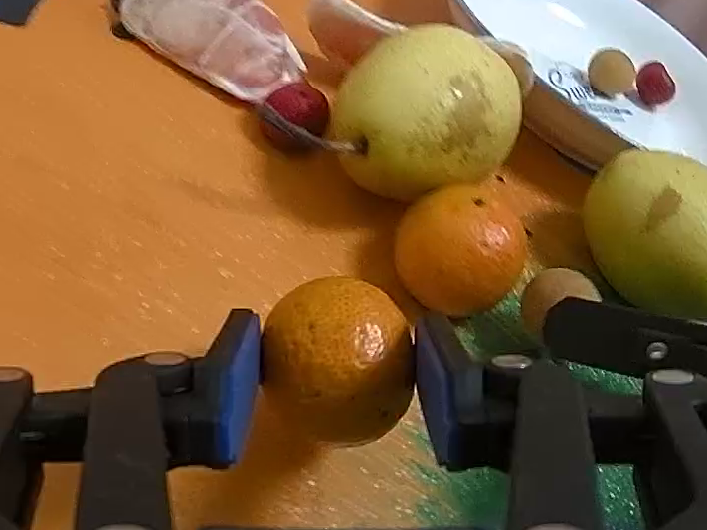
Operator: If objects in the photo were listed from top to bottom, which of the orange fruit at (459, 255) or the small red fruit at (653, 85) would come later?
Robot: the orange fruit
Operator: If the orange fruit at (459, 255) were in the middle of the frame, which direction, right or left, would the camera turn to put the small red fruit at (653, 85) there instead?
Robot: right
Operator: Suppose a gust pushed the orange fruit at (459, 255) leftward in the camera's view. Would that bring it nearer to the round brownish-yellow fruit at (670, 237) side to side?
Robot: no
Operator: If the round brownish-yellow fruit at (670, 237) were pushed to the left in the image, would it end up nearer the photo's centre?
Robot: yes
